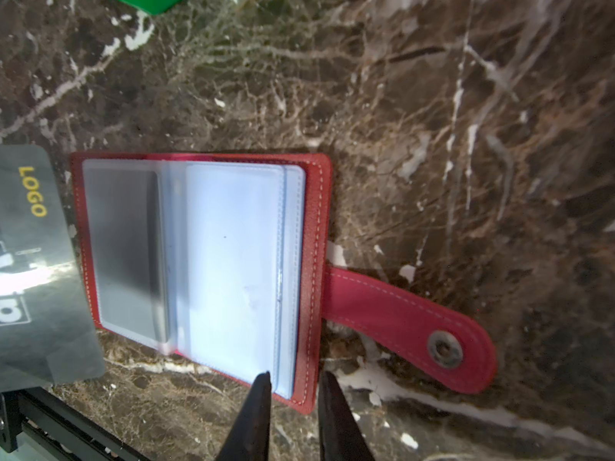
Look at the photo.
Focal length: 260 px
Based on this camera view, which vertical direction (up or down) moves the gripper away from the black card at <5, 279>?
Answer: down
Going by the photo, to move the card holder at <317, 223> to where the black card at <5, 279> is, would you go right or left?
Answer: left
